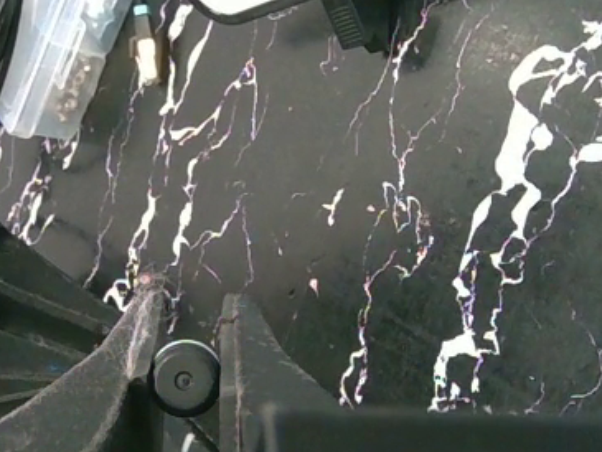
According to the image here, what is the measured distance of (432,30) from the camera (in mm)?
282

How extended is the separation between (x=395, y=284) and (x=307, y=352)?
53mm

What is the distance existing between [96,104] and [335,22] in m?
0.225

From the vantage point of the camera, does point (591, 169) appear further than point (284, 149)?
No

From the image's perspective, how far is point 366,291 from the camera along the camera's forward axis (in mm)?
292

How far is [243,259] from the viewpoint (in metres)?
0.344

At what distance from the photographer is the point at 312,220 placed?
31.5 cm

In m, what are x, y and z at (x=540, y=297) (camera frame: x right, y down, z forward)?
(0.078, 0.024, 0.245)

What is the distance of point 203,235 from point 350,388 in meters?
0.117

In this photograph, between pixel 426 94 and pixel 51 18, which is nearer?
pixel 426 94

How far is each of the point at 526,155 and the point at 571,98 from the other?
2.3cm

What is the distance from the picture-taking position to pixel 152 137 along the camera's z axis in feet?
1.327

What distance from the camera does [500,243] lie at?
0.839ft

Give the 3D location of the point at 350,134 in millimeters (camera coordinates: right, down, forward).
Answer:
(20, -39, 305)

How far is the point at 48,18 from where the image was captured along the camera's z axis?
0.410 m

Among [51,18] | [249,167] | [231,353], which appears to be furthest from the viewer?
[51,18]

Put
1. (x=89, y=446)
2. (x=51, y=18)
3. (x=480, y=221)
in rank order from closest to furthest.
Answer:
(x=89, y=446) < (x=480, y=221) < (x=51, y=18)

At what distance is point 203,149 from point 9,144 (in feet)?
0.795

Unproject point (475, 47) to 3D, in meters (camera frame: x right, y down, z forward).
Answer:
(0.063, -0.066, 0.269)

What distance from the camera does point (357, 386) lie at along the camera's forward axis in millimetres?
292

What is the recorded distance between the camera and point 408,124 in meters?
0.286

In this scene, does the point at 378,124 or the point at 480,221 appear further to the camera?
the point at 378,124

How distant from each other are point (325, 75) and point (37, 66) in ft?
0.650
